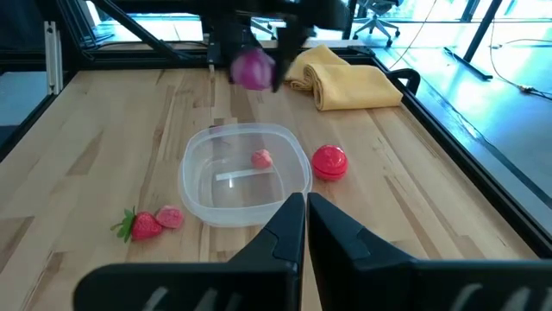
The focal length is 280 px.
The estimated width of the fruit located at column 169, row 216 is 3.4 cm.
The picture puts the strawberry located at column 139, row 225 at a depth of 33.4 cm.
